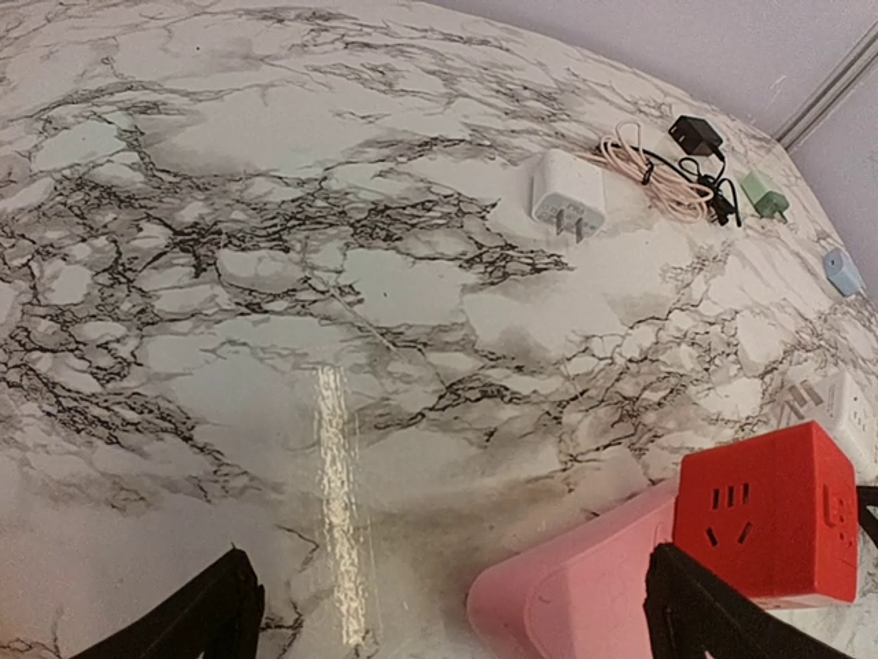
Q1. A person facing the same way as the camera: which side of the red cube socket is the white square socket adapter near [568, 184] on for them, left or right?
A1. left

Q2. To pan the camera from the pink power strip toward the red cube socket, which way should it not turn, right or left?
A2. left

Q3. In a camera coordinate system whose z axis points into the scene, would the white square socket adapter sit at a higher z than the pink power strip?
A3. yes

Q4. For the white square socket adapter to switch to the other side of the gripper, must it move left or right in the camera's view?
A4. left

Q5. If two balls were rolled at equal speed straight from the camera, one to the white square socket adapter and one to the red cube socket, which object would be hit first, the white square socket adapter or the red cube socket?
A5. the red cube socket

